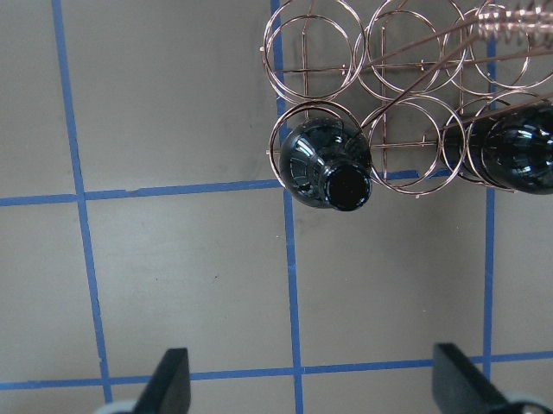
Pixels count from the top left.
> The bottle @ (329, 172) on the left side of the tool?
no
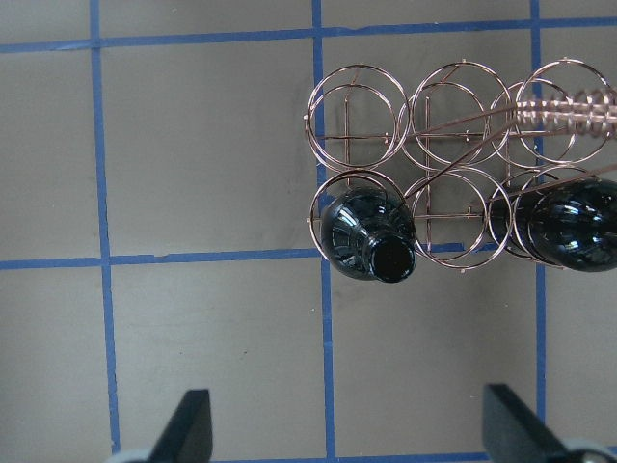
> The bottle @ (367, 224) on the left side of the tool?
no
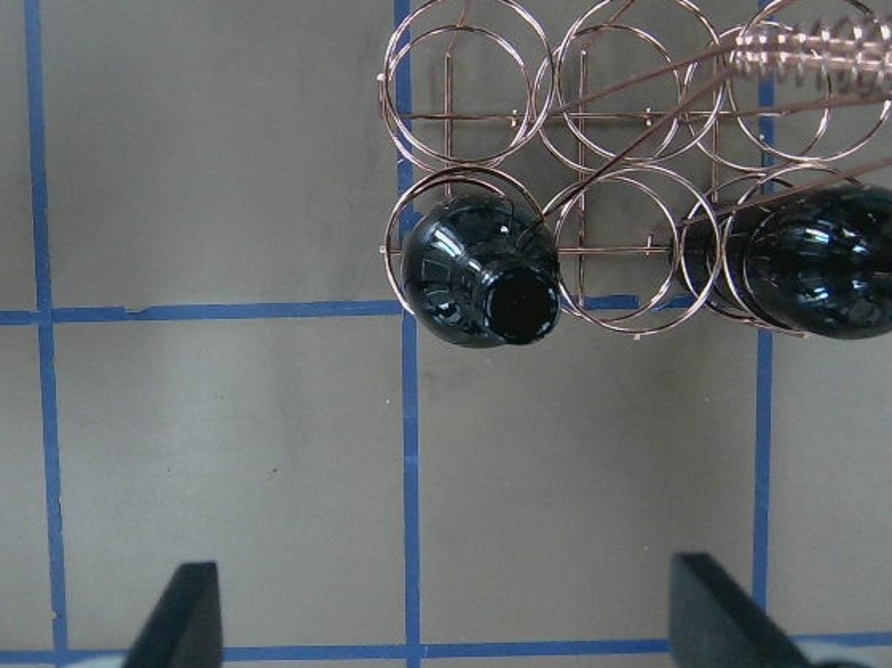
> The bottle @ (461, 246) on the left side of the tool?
no
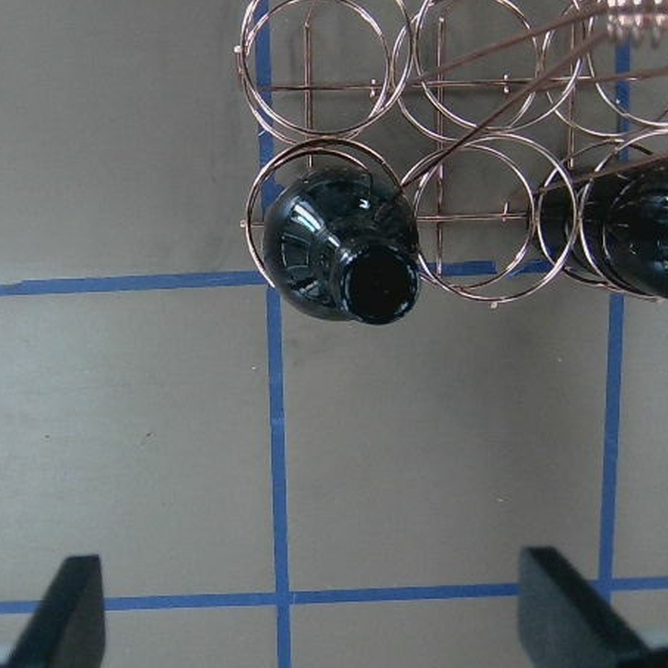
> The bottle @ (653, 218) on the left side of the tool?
no
